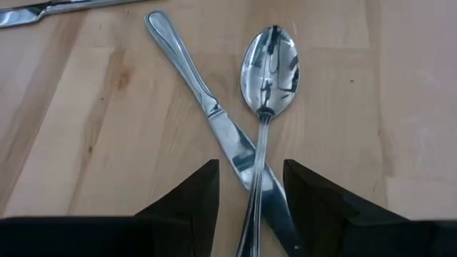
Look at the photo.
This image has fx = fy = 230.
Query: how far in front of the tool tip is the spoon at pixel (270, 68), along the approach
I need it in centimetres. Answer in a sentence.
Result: The forward offset of the spoon at pixel (270, 68) from the gripper's fingertips along the tool axis is 6.3 cm.
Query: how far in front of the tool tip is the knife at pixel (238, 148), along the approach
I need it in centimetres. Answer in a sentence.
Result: The forward offset of the knife at pixel (238, 148) from the gripper's fingertips along the tool axis is 3.5 cm.
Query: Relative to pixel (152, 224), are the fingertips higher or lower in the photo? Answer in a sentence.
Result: The fingertips are higher in the photo.
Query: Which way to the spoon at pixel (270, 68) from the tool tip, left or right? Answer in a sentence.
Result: The lateral correction needed for the spoon at pixel (270, 68) is to the right.
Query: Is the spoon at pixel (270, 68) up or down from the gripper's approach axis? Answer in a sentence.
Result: To aim directly at the spoon at pixel (270, 68), the end effector must shift, in its own frame, up.
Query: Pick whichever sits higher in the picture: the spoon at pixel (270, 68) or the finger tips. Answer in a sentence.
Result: In the picture, the spoon at pixel (270, 68) appears higher than the finger tips.
